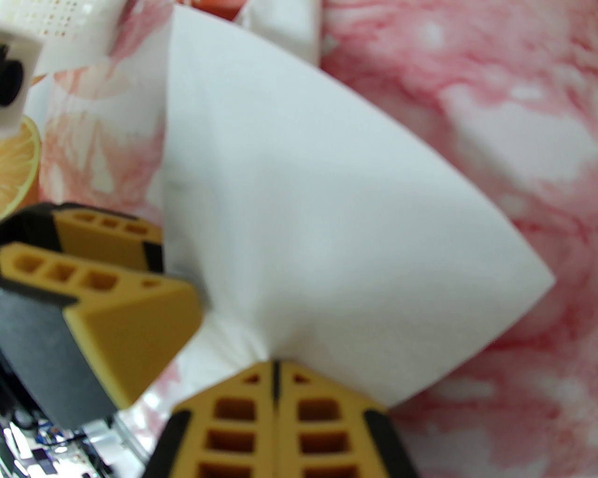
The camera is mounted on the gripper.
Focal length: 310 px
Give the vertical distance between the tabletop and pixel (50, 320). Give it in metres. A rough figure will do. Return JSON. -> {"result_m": 0.06}
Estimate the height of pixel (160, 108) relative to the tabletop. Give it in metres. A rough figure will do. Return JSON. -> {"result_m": 0.00}
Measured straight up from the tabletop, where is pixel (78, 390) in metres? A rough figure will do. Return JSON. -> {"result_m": 0.06}
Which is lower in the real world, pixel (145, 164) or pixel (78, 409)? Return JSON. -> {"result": "pixel (145, 164)"}
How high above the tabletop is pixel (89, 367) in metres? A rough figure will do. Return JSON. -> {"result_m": 0.06}
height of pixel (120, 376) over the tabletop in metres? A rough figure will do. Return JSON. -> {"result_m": 0.05}
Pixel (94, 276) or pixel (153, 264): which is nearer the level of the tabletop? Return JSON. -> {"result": "pixel (153, 264)"}
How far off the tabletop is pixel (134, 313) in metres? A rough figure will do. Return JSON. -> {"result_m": 0.04}
